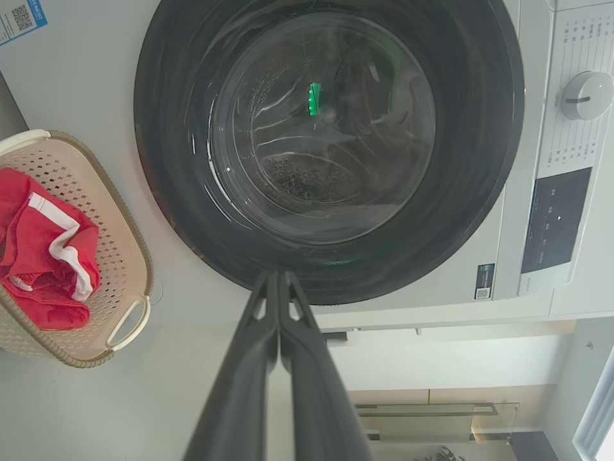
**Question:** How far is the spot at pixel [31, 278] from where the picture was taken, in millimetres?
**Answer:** Roughly 319 mm.

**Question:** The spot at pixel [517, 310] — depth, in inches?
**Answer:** Roughly 19.7 in.

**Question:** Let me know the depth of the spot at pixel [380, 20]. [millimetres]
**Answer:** Roughly 298 mm.

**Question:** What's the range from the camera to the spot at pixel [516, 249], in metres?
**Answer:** Roughly 0.435 m.

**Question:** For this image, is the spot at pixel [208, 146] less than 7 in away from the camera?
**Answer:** No.

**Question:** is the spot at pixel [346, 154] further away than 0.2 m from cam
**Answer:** Yes.

